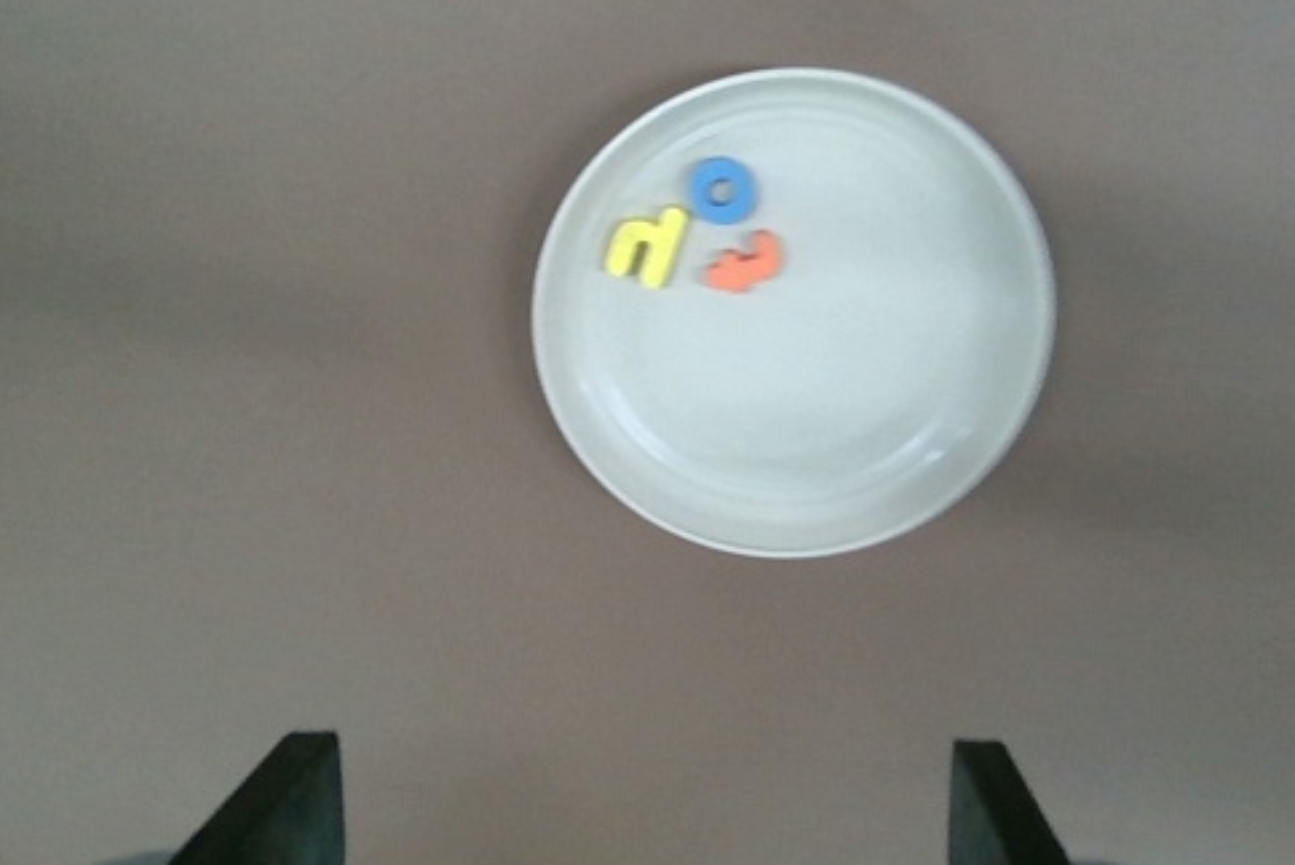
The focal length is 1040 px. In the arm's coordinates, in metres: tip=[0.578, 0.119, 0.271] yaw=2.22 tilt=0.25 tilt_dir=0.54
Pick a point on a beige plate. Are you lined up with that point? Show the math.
Beige plate: pixel (795, 408)
Spot straight below the gripper: (705, 296)
Offset right in the picture ≈ 0.036 m
Offset up in the picture ≈ -0.049 m
Picture right, in the arm's axes = (cos(yaw), sin(yaw)) = (cos(2.22), sin(2.22)) = (-0.605, 0.797)
Picture up, in the arm's axes = (-sin(yaw), cos(yaw)) = (-0.797, -0.605)
Move = offset right · picture right + offset up · picture up = 0.036 · (-0.605, 0.797) + (-0.049) · (-0.797, -0.605) = (0.017, 0.058) m
Target = tip + move = (0.578, 0.119) + (0.017, 0.058) = (0.595, 0.177) m
Distance to move = √(0.017² + 0.058²) = 0.060 m
Lined up (within 0.02 m)? 0.060 ≥ 0.02, so no
